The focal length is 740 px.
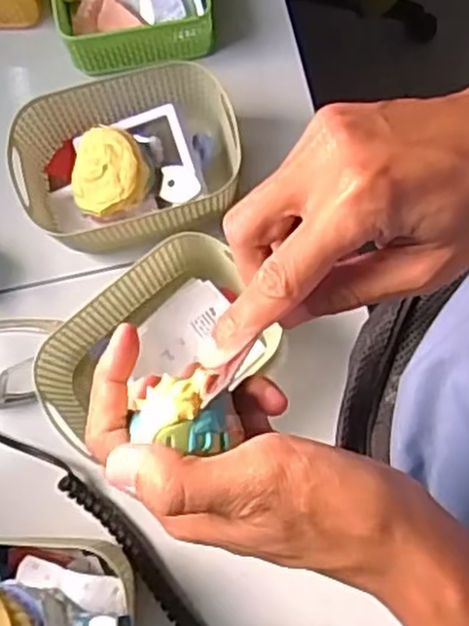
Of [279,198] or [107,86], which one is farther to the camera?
[107,86]

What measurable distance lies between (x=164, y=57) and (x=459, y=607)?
0.526 m

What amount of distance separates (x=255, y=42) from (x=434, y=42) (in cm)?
98.3

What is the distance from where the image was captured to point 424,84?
1563 millimetres

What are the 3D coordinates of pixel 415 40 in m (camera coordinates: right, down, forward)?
(0.373, -0.560, 1.477)

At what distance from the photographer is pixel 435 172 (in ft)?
0.849

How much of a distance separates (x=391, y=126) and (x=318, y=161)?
0.031m

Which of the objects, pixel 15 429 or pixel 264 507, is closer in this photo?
pixel 264 507

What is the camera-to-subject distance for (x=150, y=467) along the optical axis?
0.256 metres

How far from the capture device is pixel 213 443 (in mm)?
280

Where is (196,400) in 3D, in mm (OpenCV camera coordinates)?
(-14, 32, 281)

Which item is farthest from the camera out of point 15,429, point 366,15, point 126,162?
point 366,15

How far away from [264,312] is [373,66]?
4.392ft

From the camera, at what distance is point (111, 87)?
582mm

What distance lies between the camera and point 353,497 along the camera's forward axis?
25.1 centimetres

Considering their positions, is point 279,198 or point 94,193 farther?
point 94,193

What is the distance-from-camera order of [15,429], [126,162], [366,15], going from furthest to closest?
[366,15] → [15,429] → [126,162]

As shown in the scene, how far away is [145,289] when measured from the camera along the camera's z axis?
0.608 m

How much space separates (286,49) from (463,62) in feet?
3.462

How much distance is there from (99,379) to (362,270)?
0.109m

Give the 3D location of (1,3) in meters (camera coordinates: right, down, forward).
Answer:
(-0.204, -0.270, 0.639)

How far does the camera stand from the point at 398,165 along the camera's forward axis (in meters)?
0.258

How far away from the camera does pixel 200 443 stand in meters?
0.276
